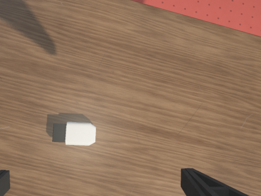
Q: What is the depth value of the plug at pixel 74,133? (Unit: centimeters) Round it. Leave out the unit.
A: 24
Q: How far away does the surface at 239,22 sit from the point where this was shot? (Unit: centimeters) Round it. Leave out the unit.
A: 113
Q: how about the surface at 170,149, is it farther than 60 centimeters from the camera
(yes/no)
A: no
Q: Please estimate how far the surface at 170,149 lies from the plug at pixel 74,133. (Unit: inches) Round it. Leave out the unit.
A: 4
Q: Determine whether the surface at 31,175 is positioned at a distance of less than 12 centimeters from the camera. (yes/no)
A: no
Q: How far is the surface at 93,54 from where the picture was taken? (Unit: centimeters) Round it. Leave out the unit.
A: 27
